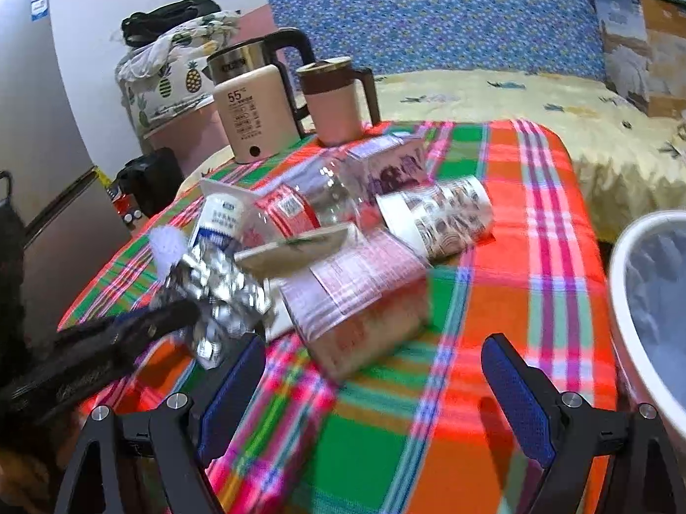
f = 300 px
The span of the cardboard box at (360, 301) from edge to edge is 7.2 centimetres.
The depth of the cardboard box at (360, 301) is 13.9 centimetres.
